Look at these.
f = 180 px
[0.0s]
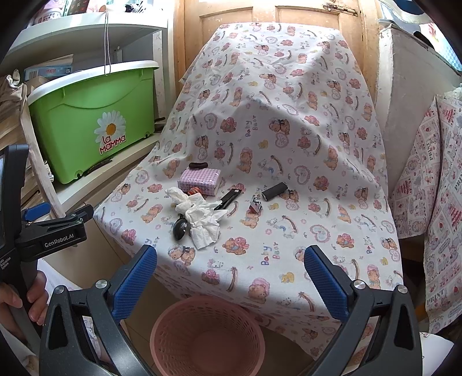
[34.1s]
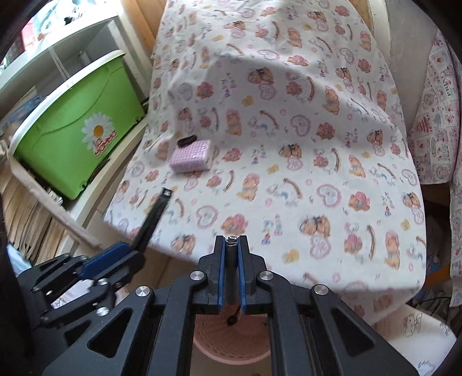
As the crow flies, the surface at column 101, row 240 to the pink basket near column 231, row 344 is 463 mm.
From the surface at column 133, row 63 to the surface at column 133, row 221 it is 581 mm.
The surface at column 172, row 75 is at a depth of 298 mm.
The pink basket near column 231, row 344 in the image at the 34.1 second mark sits 357 mm from the camera.
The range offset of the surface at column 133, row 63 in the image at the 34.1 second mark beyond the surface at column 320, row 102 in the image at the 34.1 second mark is 229 mm.
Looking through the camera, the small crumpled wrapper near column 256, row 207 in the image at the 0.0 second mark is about 286 mm away.
